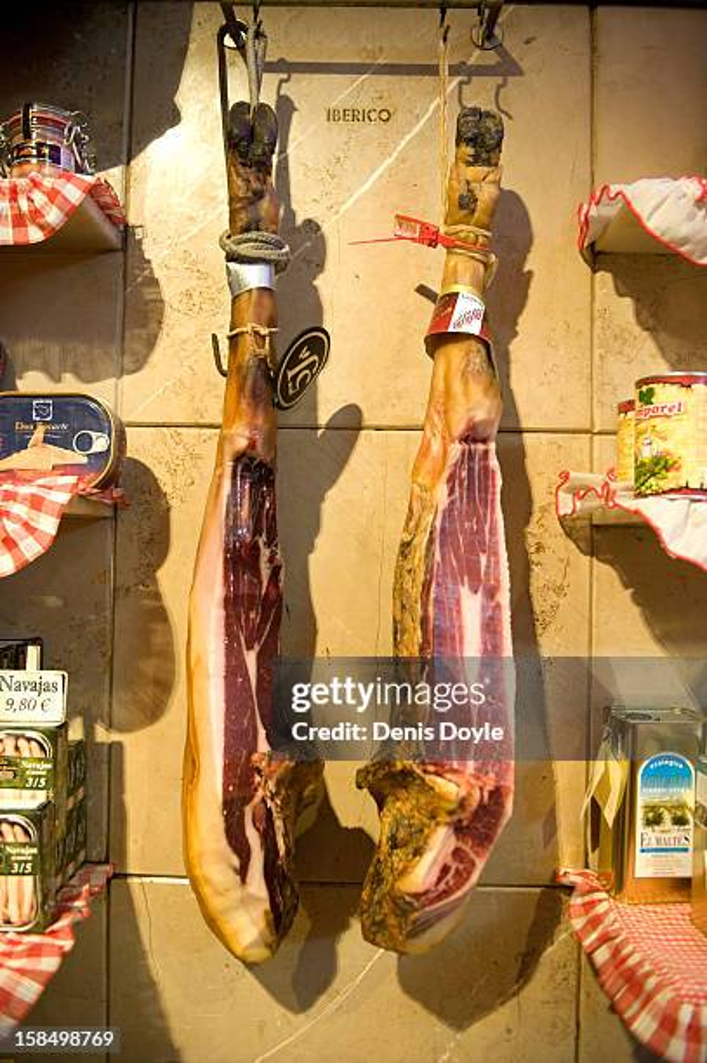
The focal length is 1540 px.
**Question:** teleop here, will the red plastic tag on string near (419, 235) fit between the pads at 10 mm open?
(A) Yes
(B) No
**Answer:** B

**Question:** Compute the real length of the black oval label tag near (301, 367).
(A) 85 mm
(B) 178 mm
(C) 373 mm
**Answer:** A

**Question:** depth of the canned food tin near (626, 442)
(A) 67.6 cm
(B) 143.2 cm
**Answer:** B

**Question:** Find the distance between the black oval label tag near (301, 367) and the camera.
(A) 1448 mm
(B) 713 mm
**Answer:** A

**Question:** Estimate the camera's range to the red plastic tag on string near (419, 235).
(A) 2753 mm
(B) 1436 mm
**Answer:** B

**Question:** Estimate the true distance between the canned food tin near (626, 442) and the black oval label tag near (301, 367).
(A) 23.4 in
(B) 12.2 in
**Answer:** B

